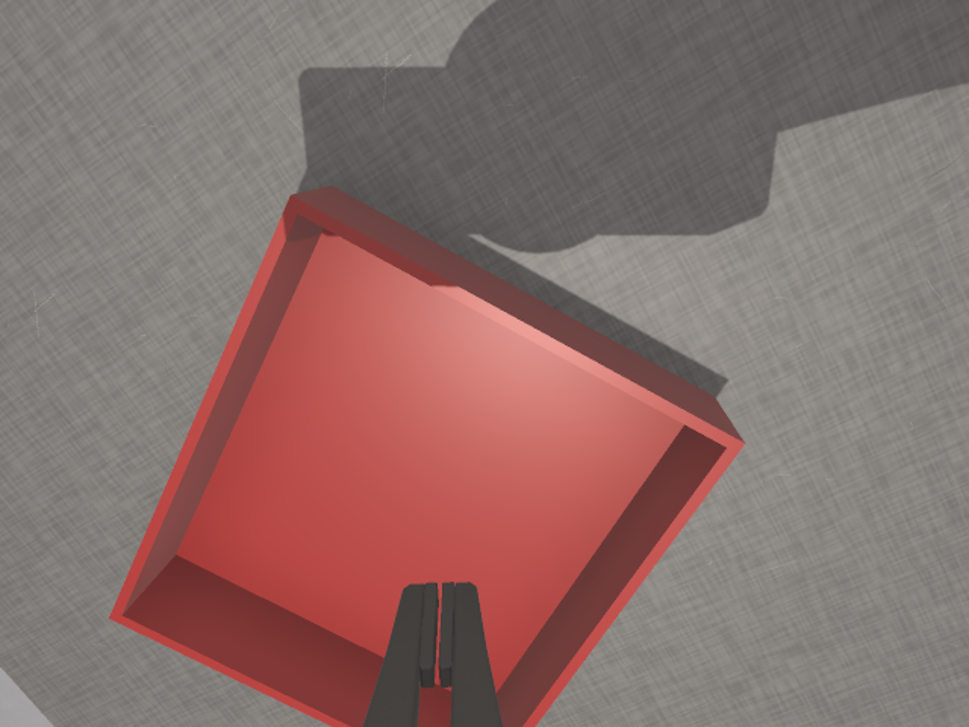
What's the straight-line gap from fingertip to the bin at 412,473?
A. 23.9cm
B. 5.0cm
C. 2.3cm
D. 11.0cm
A. 23.9cm
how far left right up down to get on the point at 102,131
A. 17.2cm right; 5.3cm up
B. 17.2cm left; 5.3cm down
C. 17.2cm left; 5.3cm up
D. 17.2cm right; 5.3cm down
C. 17.2cm left; 5.3cm up
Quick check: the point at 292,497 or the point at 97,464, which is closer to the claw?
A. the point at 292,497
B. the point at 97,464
A. the point at 292,497
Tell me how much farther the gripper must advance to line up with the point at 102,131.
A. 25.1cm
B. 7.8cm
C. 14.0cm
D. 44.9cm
A. 25.1cm
